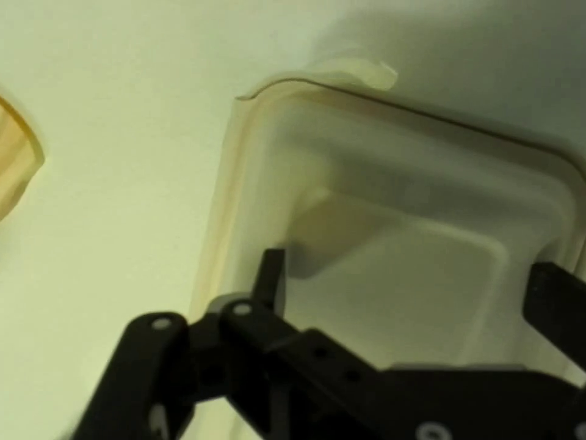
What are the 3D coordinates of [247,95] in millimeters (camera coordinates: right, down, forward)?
(-23, -62, 227)

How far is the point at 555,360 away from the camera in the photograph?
0.559 feet

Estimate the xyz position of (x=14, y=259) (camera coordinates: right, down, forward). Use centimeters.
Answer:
(-16.5, 2.4, 27.7)

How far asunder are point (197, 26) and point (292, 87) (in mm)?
56

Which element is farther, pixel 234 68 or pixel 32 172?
pixel 32 172

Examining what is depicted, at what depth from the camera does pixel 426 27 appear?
20.5cm

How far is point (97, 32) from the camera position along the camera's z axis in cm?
23.6

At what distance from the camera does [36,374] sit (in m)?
0.293

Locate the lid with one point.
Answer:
(402,294)

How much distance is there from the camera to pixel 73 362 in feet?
0.935

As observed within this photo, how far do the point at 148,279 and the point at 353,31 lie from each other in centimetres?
17.4

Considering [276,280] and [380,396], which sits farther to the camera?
[276,280]

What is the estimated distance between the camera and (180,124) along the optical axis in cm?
23.8

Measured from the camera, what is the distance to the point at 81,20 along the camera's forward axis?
236mm

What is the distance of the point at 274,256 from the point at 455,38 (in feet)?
0.446

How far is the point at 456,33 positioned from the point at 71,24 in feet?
0.631

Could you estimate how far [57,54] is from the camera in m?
0.243

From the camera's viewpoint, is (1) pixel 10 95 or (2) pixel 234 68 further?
(1) pixel 10 95
